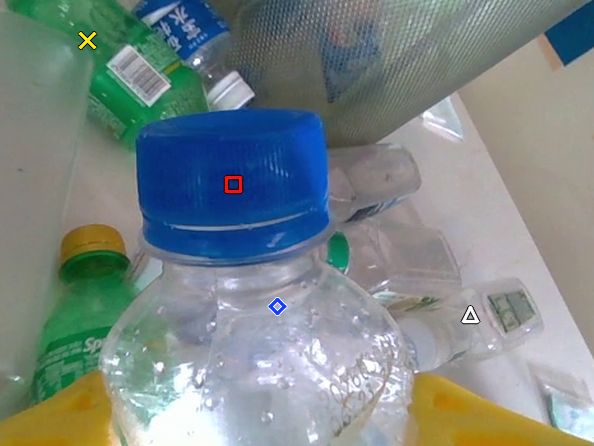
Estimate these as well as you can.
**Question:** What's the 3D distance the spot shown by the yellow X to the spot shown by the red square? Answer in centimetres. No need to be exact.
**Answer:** 23

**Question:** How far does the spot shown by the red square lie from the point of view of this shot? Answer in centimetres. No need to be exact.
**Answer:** 7

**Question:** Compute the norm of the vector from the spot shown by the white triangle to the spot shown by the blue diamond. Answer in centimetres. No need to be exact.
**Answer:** 34

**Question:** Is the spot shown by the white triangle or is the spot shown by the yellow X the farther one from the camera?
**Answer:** spot shown by the white triangle

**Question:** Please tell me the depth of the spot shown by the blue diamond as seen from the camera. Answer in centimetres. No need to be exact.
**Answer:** 7

